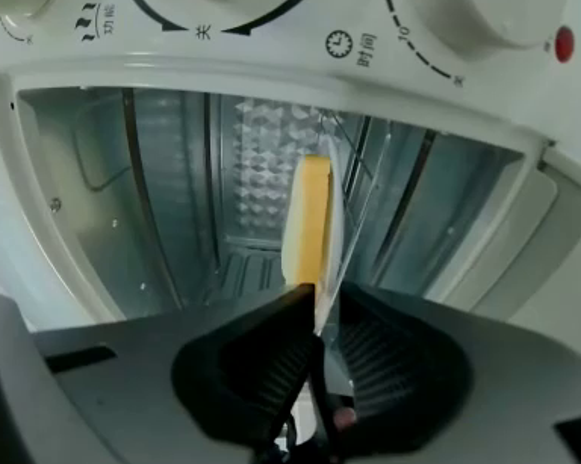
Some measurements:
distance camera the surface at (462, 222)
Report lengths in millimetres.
~119 mm
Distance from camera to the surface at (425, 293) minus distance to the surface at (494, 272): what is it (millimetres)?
~38 mm
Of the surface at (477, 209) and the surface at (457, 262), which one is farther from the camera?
the surface at (457, 262)
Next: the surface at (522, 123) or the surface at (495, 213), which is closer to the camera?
the surface at (522, 123)
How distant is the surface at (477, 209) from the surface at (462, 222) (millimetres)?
~15 mm
